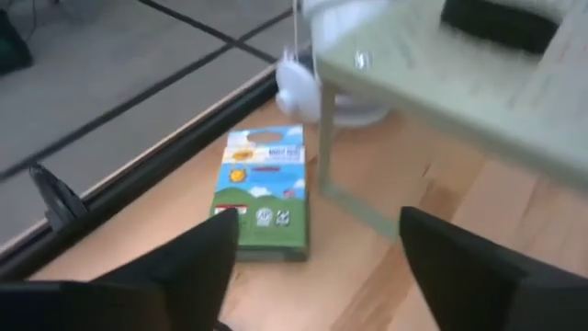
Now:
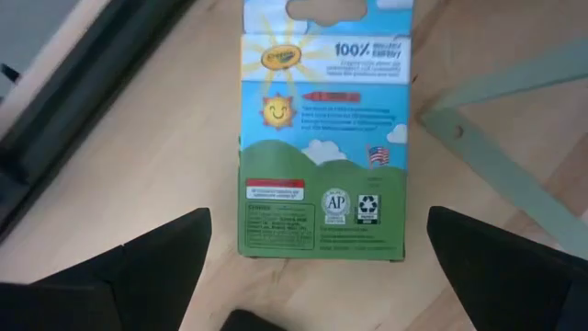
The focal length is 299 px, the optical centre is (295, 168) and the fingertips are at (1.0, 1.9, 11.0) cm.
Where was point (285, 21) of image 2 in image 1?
[246, 142]
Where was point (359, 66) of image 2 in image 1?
[280, 158]
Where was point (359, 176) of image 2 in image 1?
[278, 202]
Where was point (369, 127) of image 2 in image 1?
[284, 180]
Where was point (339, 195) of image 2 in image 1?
[266, 211]
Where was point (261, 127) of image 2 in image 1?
[228, 182]
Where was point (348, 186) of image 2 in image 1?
[272, 206]
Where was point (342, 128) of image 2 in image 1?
[269, 181]
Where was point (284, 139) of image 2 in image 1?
[239, 186]
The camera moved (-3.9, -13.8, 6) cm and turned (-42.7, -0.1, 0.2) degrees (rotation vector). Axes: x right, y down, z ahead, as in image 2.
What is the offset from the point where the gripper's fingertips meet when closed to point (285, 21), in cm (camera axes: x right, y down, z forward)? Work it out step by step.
Same point in image 1: (246, 142)
Lens distortion: small
Corrected for the turn = (246, 142) rotated by (42.7, 0.1, -0.2) degrees = (223, -160)
Parallax in y = -160 - 21 = -181 px
Pixels from centre = -160 - 168 = -328 px
Depth = (focal length * move down - pixels from centre * move ahead) / parallax = (299 * (-13.8) - (-328) * 6) / (-181) = (-4126.2 - (-1968)) / (-181) = -2158.2 / (-181) = 11.9 cm
Right of the camera = (x - centre x) * depth / focal length = (285 - 295) * 11.9 / 299 = -0.4 cm
Down from the camera = (y - centre y) * depth / focal length = (21 - 168) * 11.9 / 299 = -5.9 cm
Offset = (right, down, depth) - fingertips = (-0.4, -5.9, 11.9) - (1.0, 1.9, 11.0) = (-1.4, -7.8, 0.9) cm
Between the fingers? no
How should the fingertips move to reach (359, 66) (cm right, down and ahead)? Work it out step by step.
Same point in image 1: (280, 158)
Lens distortion: small
Corrected for the turn = (280, 158) rotated by (42.7, 0.1, -0.2) degrees = (274, -127)
Parallax in y = -127 - 66 = -193 px
Pixels from centre = -127 - 168 = -295 px
Depth = (focal length * move down - pixels from centre * move ahead) / parallax = (299 * (-13.8) - (-295) * 6) / (-193) = (-4126.2 - (-1770)) / (-193) = -2356.2 / (-193) = 12.2 cm
Right of the camera = (x - centre x) * depth / focal length = (359 - 295) * 12.2 / 299 = 2.6 cm
Down from the camera = (y - centre y) * depth / focal length = (66 - 168) * 12.2 / 299 = -4.2 cm
Offset = (right, down, depth) - fingertips = (2.6, -4.2, 12.2) - (1.0, 1.9, 11.0) = (1.6, -6.1, 1.2) cm
Between the fingers? no
